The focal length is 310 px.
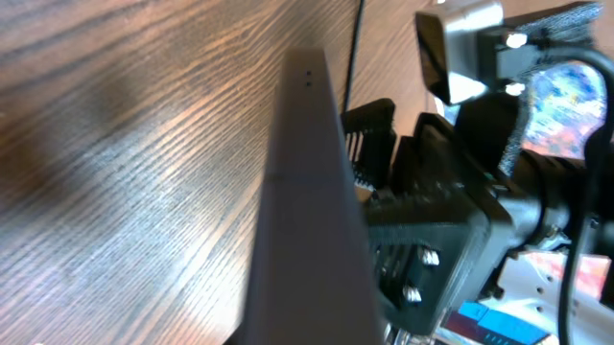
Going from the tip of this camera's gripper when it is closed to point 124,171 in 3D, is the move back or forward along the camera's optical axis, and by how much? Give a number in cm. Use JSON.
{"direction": "forward", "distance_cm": 4.6}

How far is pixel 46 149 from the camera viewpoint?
11.5 centimetres

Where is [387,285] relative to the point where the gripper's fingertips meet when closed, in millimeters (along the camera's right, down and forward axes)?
(35, 14, 38)

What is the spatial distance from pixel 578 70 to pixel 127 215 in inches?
35.28

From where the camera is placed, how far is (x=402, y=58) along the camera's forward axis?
350mm

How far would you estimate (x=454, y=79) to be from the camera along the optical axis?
134 mm

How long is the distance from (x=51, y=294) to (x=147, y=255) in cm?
4.3

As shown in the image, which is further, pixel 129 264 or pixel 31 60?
pixel 129 264

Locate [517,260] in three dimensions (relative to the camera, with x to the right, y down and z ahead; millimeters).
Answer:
(226, 94, 333)

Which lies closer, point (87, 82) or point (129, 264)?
point (87, 82)

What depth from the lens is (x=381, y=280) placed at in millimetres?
134

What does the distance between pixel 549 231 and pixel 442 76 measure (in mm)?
98

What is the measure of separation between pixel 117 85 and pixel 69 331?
11.9 cm

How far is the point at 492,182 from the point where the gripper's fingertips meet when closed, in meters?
0.09

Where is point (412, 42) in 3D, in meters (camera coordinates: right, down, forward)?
(0.118, -0.149, 0.353)

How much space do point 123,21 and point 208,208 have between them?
0.11 metres

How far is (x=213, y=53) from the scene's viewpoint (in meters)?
0.16

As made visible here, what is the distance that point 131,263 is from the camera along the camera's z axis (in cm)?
16.3

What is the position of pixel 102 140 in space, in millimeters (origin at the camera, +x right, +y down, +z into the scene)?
(-86, -14, 129)

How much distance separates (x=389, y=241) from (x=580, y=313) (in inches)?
12.84

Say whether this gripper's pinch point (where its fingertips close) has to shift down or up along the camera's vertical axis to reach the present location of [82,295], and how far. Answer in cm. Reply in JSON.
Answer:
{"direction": "down", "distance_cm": 2.5}

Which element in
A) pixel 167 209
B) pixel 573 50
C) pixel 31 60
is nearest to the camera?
pixel 31 60

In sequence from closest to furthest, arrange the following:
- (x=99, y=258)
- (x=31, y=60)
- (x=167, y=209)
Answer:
(x=31, y=60) → (x=99, y=258) → (x=167, y=209)

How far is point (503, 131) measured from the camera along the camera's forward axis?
0.464ft

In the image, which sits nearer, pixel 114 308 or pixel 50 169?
pixel 50 169

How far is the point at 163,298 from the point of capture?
79 millimetres

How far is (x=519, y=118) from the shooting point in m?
0.13
